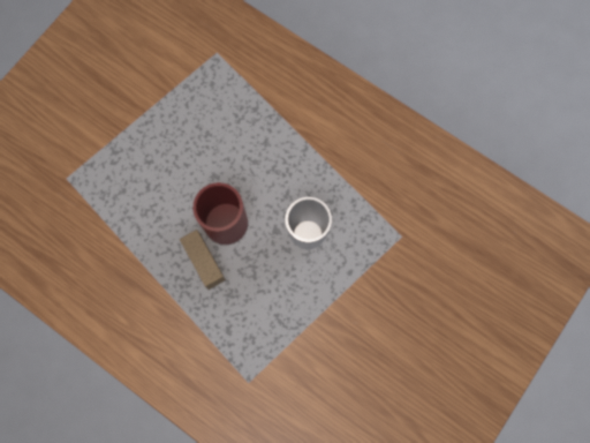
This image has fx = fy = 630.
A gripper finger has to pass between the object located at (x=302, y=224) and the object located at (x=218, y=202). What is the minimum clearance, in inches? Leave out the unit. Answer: 2.5
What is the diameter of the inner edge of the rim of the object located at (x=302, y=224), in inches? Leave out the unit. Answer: 2.4
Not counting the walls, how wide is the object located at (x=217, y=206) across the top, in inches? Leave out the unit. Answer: 2.6
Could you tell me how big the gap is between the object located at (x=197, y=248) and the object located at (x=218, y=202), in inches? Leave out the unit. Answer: 0.3
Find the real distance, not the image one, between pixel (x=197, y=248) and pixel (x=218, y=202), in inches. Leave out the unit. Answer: 3.5
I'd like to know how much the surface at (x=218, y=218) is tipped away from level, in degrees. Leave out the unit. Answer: 0
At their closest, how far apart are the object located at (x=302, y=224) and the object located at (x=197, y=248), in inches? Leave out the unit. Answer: 4.7
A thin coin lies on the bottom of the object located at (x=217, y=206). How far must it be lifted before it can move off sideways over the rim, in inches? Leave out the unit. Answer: 4.0
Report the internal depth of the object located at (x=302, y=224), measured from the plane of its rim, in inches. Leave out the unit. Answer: 4.0
